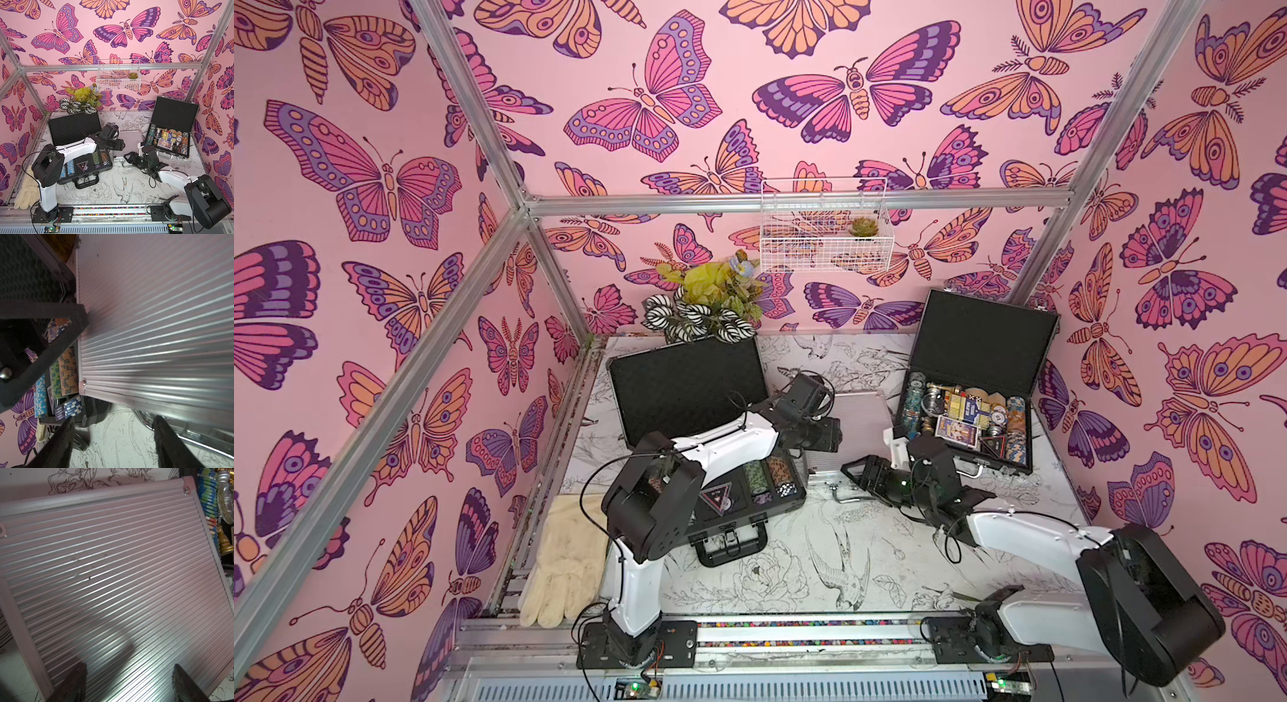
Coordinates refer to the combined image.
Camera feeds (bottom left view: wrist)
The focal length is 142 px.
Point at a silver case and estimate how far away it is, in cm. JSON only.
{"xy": [108, 572], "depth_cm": 11.3}
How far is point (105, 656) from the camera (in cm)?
10.6
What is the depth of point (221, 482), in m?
0.24
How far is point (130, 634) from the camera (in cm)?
11.5
